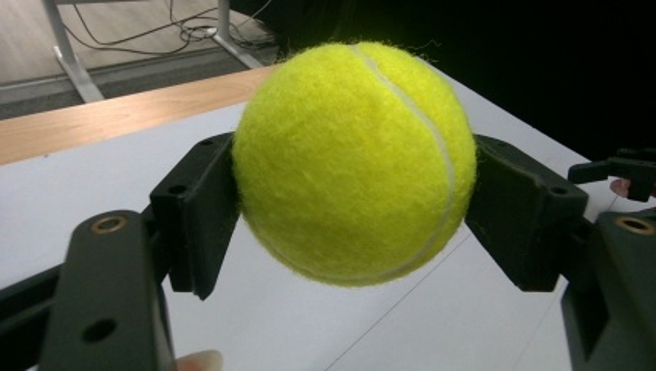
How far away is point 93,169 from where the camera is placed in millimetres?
310

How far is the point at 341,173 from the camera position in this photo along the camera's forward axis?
63 millimetres

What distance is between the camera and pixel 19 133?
350mm

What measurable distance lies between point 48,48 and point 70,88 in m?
0.379

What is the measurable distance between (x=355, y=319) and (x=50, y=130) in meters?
0.376

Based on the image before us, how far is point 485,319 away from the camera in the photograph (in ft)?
0.930

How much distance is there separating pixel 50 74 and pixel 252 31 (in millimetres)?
1190

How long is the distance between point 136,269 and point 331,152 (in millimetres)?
41

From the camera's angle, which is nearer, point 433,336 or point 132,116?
point 433,336

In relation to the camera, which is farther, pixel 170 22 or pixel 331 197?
pixel 170 22

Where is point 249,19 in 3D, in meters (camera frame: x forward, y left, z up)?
(2.298, 0.537, 1.146)

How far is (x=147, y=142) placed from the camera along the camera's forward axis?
348mm

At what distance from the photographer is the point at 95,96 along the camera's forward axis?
4.526 ft

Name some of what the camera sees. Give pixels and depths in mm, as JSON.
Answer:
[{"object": "tennis ball", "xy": [355, 161], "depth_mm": 62}]

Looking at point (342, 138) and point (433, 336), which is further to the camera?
point (433, 336)

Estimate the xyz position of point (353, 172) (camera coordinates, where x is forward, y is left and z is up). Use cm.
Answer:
(6.2, -0.5, 0.2)

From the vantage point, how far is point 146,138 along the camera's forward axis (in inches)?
13.88

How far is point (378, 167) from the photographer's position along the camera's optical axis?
0.202 ft
